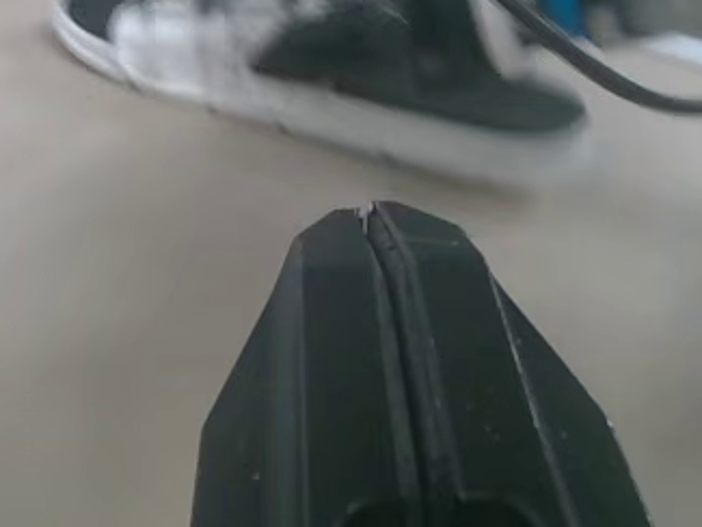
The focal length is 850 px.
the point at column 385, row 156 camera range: 377mm
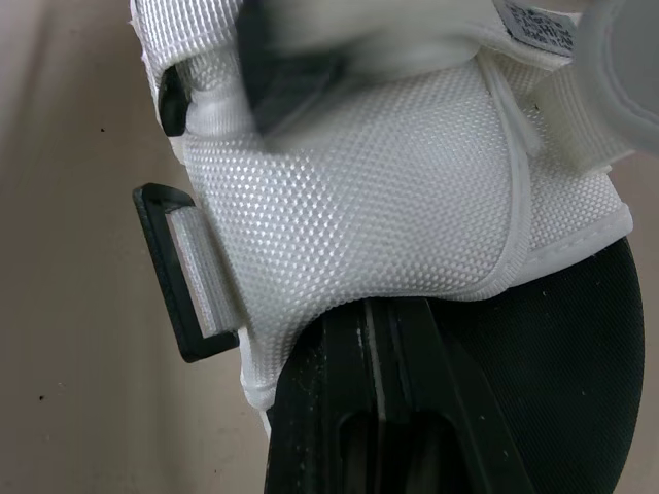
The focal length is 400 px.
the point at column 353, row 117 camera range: 71mm
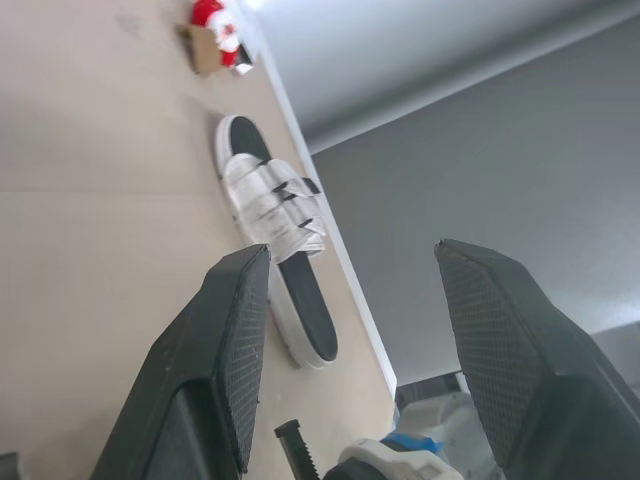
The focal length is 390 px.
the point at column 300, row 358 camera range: 363mm
